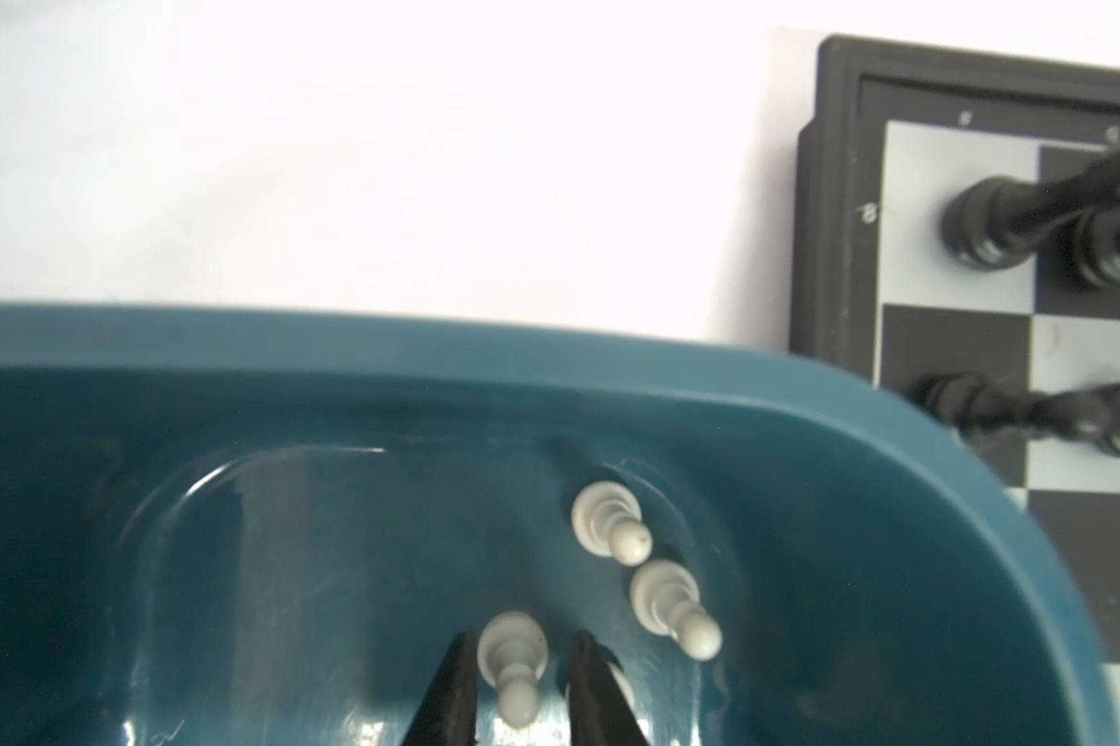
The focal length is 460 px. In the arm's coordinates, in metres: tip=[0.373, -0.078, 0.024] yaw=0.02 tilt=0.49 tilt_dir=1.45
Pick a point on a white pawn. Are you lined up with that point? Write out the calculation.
White pawn: at (511, 658)
Spot straight below the gripper: (521, 666)
Offset right in the image ≈ -0.002 m
Offset up in the image ≈ -0.001 m
Image right, in the arm's axes = (cos(yaw), sin(yaw)) = (cos(0.02), sin(0.02)) = (1.000, 0.020)
Image up, in the arm's axes = (-sin(yaw), cos(yaw)) = (-0.020, 1.000)
Move = offset right × image right + offset up × image up = -0.002 × (1.000, 0.020) + (-0.001) × (-0.020, 1.000) = (-0.002, -0.001) m
Goal = tip + move = (0.373, -0.078) + (-0.002, -0.001) = (0.371, -0.079) m
Distance to move = √((-0.002)² + (-0.001)²) = 0.002 m
Lined up (within 0.02 m)? 0.002 < 0.02, so yes
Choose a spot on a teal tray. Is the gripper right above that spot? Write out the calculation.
Teal tray: at (372, 341)
Spot straight below the gripper: (521, 666)
Offset right in the image ≈ -0.019 m
Offset up in the image ≈ 0.055 m
Image right, in the arm's axes = (cos(yaw), sin(yaw)) = (cos(0.02), sin(0.02)) = (1.000, 0.020)
Image up, in the arm's axes = (-sin(yaw), cos(yaw)) = (-0.020, 1.000)
Move = offset right × image right + offset up × image up = -0.019 × (1.000, 0.020) + 0.055 × (-0.020, 1.000) = (-0.020, 0.055) m
Goal = tip + move = (0.373, -0.078) + (-0.020, 0.055) = (0.353, -0.023) m
Distance to move = √((-0.020)² + 0.055²) = 0.059 m
Lined up (within 0.02 m)? 0.059 ≥ 0.02, so no
